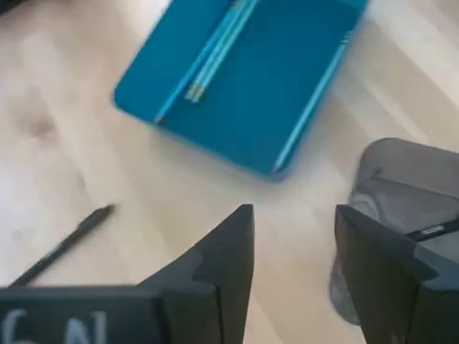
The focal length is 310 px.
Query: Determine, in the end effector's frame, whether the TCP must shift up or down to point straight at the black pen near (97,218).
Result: You'd move down.
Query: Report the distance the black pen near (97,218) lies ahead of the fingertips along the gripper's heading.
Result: 19.5 cm ahead.
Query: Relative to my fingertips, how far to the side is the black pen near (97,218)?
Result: Something like 19.3 cm to the left.
